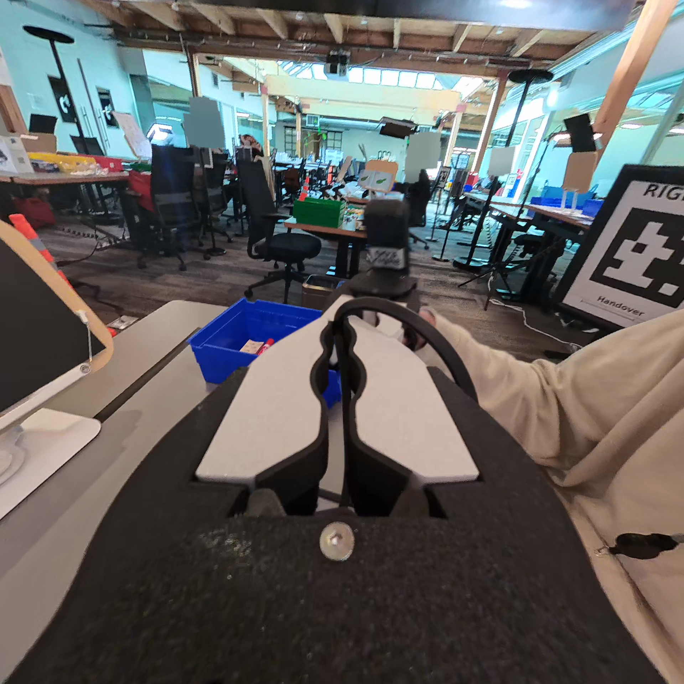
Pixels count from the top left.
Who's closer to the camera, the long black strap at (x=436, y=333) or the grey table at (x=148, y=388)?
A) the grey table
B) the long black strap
B
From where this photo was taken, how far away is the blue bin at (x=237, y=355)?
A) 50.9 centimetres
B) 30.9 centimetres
A
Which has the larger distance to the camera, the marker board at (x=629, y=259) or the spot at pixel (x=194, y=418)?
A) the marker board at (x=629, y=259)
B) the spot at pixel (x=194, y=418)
A
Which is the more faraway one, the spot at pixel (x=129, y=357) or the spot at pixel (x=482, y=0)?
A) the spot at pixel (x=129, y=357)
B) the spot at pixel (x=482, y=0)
B
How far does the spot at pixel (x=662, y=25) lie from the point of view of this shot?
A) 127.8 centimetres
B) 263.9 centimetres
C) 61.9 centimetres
B
